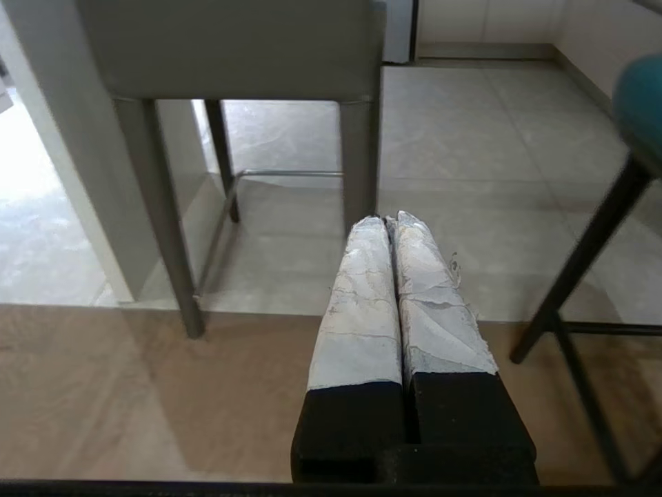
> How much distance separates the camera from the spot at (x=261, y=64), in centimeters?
59.4 centimeters
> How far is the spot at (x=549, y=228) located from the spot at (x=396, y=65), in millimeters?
1438 millimeters
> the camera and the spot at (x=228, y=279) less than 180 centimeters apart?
yes
